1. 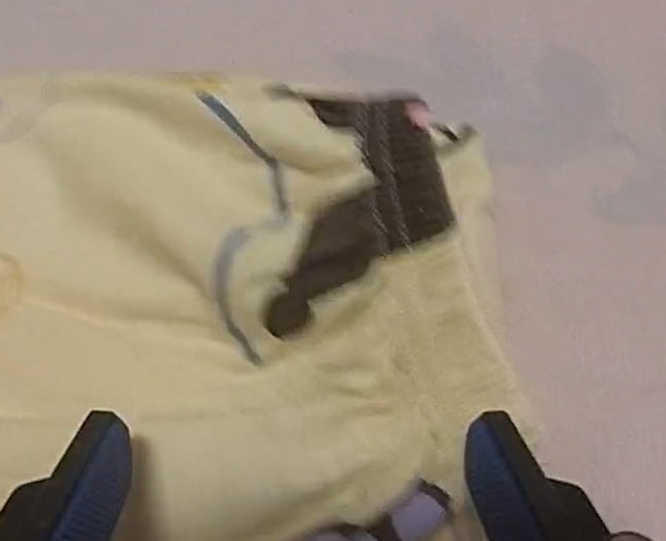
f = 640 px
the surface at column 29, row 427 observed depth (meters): 0.141
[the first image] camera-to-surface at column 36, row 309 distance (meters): 0.162
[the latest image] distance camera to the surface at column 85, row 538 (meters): 0.087
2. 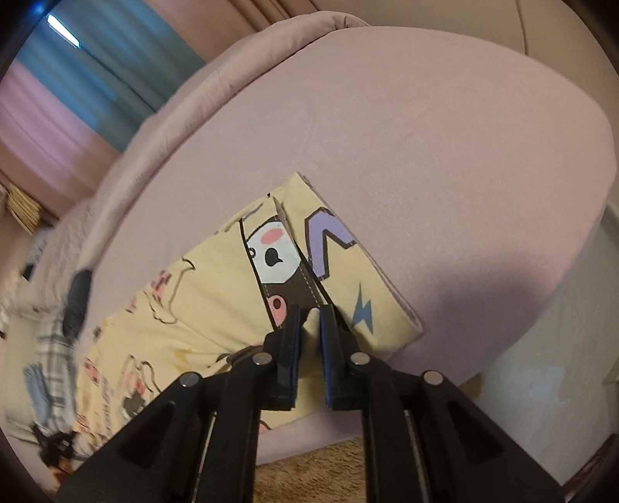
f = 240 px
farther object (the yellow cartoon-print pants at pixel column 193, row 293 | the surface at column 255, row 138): surface at column 255, row 138
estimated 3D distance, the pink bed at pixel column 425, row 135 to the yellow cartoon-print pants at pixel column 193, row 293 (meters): 0.232
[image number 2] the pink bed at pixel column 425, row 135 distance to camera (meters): 0.149
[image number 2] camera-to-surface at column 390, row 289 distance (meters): 0.122
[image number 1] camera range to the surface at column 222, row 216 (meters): 0.165
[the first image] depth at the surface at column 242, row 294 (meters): 0.155
